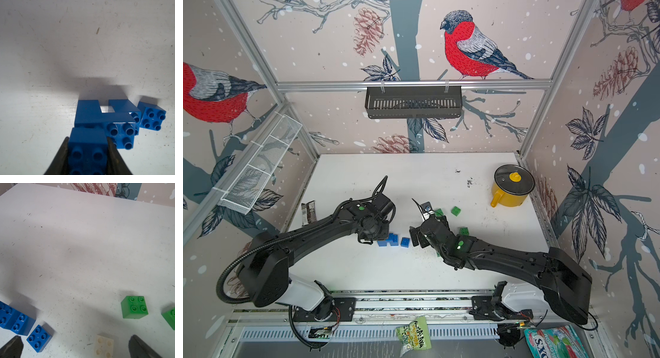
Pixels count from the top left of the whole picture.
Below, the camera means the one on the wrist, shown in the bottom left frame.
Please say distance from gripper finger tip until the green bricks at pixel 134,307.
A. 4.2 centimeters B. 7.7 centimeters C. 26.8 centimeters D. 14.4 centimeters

D

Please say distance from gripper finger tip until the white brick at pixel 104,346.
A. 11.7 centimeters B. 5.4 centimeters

A

